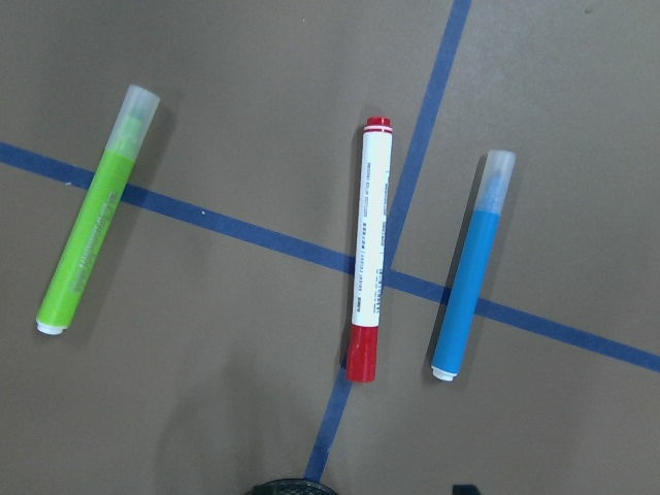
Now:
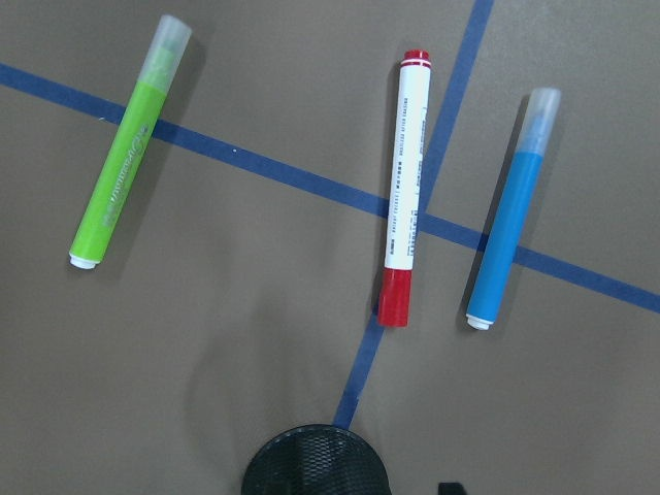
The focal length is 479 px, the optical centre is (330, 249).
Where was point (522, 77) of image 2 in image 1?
[479, 139]
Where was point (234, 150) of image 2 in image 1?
[202, 212]
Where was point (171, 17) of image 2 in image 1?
[139, 87]
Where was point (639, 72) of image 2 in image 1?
[588, 132]
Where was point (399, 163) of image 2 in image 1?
[364, 224]
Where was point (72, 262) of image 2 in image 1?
[39, 328]
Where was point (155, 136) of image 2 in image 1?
[124, 200]
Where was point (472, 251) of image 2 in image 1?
[436, 304]
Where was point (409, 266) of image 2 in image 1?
[376, 323]
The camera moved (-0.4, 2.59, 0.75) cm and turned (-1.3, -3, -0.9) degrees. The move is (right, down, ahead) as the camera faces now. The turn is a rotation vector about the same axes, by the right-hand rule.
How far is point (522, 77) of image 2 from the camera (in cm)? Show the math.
Same point in image 1: (479, 139)
Lens distortion: small
With the camera's turn undone = (479, 139) rotated by (1.3, 3, 0.9) degrees = (510, 128)
Parallax in y = 128 - 77 = 51 px
Pixels from centre = 128 - 249 = -121 px
Depth = (focal length × move down - pixels from centre × move ahead) / parallax = (479 × 2.59 - (-121) × 0.75) / 51 = (1240.61 - (-90.75)) / 51 = 1331.36 / 51 = 26.1 cm
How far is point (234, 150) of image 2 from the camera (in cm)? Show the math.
Same point in image 1: (202, 212)
Lens distortion: small
With the camera's turn undone = (202, 212) rotated by (1.3, 3, 0.9) degrees = (229, 200)
Parallax in y = 200 - 150 = 50 px
Pixels from centre = 200 - 249 = -49 px
Depth = (focal length × move down - pixels from centre × move ahead) / parallax = (479 × 2.59 - (-49) × 0.75) / 50 = (1240.61 - (-36.75)) / 50 = 1277.36 / 50 = 25.5 cm
